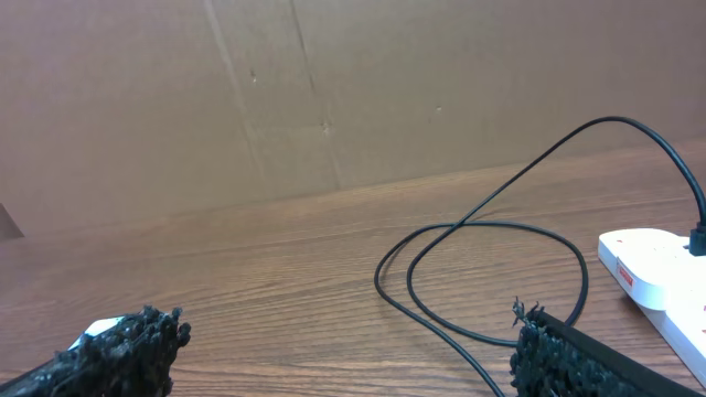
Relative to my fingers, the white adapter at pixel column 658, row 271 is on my right.
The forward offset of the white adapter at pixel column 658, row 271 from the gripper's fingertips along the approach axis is 6 in.
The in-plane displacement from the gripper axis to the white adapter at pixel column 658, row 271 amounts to 9 in to the right and 4 in down.
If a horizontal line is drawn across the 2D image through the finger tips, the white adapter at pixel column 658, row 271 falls above it.
